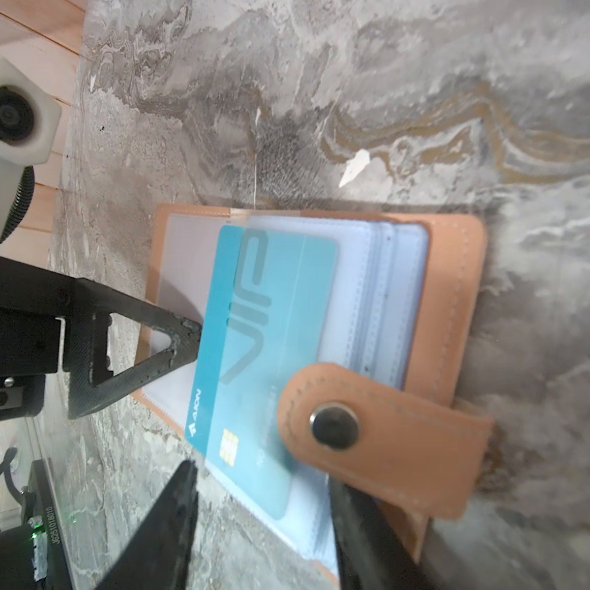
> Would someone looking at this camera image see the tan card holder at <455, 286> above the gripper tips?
yes
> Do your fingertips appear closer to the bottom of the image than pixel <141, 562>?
no
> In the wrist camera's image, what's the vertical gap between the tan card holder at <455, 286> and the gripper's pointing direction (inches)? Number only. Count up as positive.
2.1
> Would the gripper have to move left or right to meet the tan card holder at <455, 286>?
right
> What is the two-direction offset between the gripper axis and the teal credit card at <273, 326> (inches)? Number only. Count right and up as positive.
0.1, 1.1
